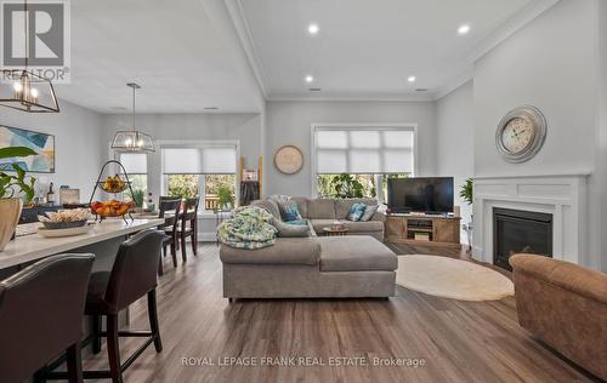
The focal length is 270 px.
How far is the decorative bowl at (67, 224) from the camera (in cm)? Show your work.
Edges: (42, 226), (86, 223)
Physical size ≈ 25.7 cm
Apparent size = √((86 − 42)² + (226 − 223)²) = 44 px
Depth = focal length × physical size ÷ apparent size = 270 × 25.7 ÷ 44 = 157.7 cm
